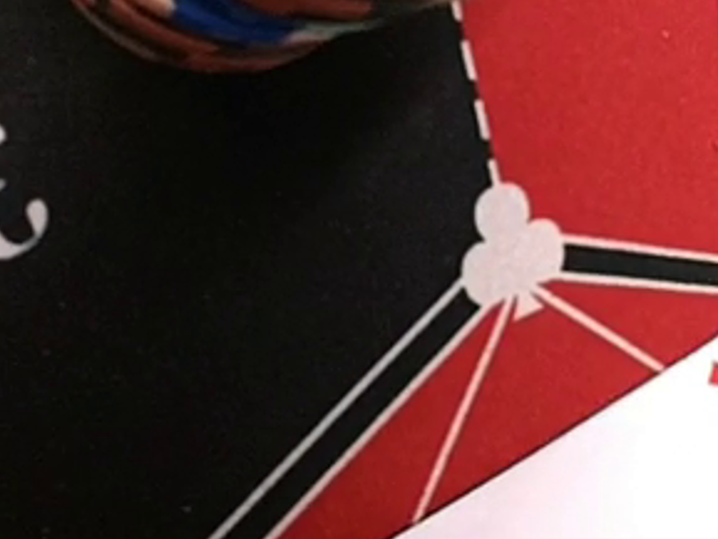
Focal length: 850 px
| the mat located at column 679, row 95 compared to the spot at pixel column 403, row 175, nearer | the spot at pixel column 403, row 175 |
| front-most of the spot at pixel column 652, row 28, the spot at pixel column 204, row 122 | the spot at pixel column 204, row 122 |
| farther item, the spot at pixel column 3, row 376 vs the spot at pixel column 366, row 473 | the spot at pixel column 366, row 473 |
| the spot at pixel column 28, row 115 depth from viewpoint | 8 cm |
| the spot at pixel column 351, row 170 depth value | 9 cm |
